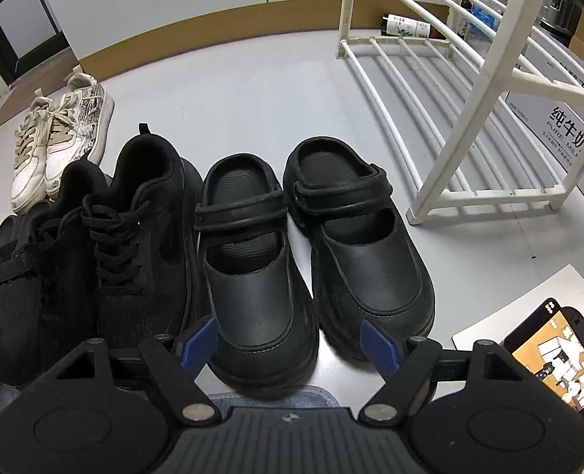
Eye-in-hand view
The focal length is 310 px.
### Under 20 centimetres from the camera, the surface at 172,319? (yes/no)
no

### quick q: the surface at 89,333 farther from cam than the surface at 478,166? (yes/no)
no

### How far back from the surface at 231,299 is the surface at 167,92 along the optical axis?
29.9 centimetres

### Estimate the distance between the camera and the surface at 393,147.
42.4 centimetres

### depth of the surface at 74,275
26.6 centimetres

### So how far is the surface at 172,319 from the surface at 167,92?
48.1 centimetres

